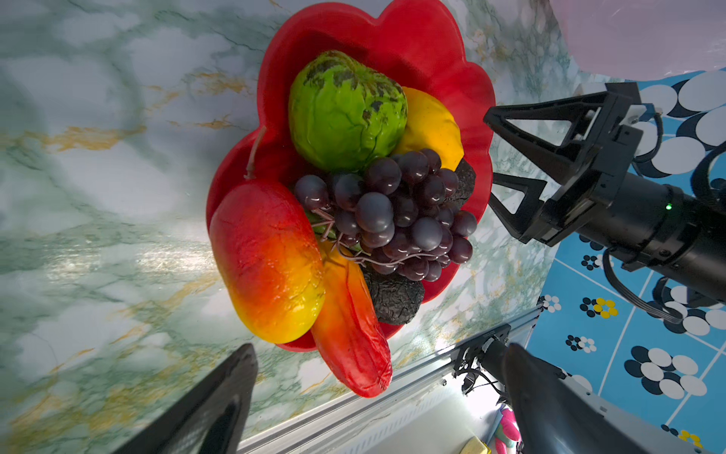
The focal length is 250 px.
**If the red-yellow mango seen at x=270, y=259 were put where the dark avocado seen at x=392, y=294 is and the dark avocado seen at x=392, y=294 where the red-yellow mango seen at x=270, y=259 is, would the dark avocado seen at x=392, y=294 be moving toward the camera?**
yes

**Once the picture is given a quarter turn to the right, is the dark avocado seen at x=392, y=294 positioned lower or higher than the red-yellow mango seen at x=270, y=259?**
lower

**If the camera's view of one object were obstructed by the other after lining them up, which would be getting obstructed, the red-yellow mango seen at x=270, y=259 or the dark avocado seen at x=392, y=294?**
the dark avocado

**Seen by the camera, which item is not farther right, the red-yellow mango seen at x=270, y=259 or the dark avocado seen at x=392, y=294?**
the red-yellow mango

